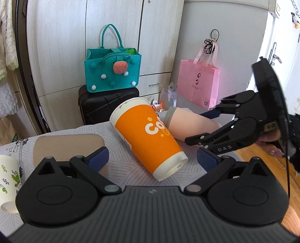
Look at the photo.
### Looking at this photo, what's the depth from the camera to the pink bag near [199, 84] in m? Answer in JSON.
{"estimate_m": 0.822}

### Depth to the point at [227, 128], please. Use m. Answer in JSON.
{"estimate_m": 0.183}

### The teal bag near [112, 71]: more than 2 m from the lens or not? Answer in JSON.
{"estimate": false}

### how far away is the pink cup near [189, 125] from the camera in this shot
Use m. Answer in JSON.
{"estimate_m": 0.253}

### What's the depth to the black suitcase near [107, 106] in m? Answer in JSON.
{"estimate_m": 0.726}

